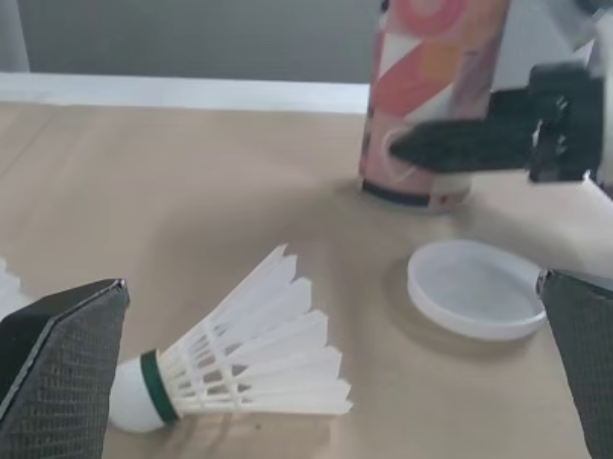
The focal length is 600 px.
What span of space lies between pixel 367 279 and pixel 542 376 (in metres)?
0.10

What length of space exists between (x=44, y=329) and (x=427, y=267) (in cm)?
24.5

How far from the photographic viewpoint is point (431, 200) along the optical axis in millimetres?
350

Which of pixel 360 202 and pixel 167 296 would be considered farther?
pixel 360 202

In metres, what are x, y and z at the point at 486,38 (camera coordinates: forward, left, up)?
(0.315, -0.091, 0.097)

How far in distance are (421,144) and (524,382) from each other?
0.14m

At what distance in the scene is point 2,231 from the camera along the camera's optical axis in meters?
0.32

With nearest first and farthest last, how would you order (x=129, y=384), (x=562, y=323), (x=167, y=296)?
1. (x=562, y=323)
2. (x=129, y=384)
3. (x=167, y=296)

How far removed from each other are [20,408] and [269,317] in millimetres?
160

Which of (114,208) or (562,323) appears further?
(114,208)

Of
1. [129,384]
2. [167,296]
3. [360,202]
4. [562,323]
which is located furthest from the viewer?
[360,202]

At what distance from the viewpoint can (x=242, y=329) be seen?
0.21 m

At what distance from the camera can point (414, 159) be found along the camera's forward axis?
13.04 inches

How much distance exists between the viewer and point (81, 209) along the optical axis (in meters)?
0.35

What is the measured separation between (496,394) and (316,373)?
0.236 ft

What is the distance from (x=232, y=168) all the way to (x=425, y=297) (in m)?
0.20

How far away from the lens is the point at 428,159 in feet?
1.07

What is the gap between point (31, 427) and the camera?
62 mm

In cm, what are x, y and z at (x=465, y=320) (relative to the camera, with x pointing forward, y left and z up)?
(25.1, -6.6, -3.8)

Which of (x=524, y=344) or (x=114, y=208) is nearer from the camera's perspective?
(x=524, y=344)

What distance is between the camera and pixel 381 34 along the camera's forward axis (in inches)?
13.10

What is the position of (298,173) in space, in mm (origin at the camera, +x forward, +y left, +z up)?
(414, 6, 38)

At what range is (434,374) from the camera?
235 millimetres
